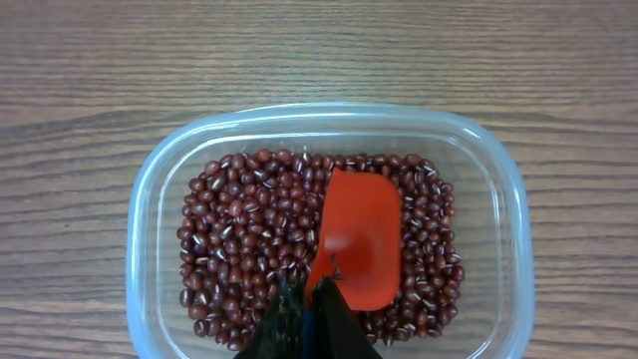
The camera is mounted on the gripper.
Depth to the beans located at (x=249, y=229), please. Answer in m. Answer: 0.147 meters
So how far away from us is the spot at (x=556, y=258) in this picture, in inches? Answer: 7.7 inches
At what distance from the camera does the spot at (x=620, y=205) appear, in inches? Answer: 7.8 inches
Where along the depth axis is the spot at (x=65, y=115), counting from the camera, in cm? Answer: 20.6 centimeters
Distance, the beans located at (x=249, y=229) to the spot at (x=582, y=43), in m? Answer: 0.237 meters
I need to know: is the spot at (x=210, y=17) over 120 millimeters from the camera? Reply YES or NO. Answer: YES
